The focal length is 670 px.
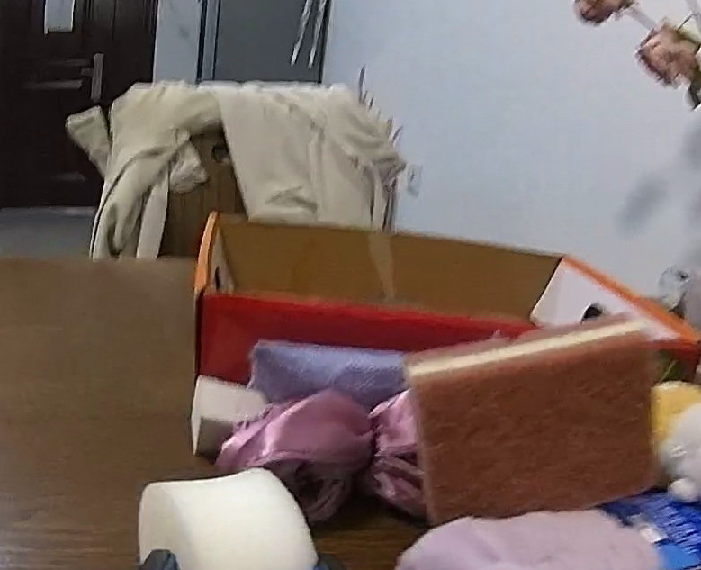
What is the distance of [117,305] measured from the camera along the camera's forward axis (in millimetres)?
521

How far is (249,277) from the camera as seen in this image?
57.5cm

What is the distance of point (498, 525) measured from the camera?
23.1 centimetres

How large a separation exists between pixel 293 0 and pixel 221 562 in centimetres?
314.4

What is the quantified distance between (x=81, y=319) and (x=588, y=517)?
1.268 feet

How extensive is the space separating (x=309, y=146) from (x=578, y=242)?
1.777 ft

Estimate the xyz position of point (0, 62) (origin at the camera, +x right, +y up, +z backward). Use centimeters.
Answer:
(-234.8, 166.2, -408.0)

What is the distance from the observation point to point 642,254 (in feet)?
3.555

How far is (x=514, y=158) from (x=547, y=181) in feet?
0.514

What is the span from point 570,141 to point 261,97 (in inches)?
24.11

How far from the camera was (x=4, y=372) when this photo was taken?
37.9 centimetres

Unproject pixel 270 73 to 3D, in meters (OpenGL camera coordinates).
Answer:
(-0.345, 0.999, -3.032)

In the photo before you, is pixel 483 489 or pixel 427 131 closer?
pixel 483 489

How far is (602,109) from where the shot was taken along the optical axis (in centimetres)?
119.1

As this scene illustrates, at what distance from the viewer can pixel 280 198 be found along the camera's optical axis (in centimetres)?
119.2

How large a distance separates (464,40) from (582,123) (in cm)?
60.3

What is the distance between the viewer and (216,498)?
0.148m

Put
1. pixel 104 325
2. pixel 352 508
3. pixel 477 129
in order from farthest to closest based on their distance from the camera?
pixel 477 129, pixel 104 325, pixel 352 508

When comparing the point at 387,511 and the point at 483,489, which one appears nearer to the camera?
the point at 483,489

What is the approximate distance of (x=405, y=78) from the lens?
2.137m

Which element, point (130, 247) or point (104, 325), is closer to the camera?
point (104, 325)

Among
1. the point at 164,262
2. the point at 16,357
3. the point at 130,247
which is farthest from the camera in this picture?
the point at 130,247

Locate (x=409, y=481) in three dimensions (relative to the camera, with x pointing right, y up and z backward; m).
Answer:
(0.028, -0.086, -0.289)
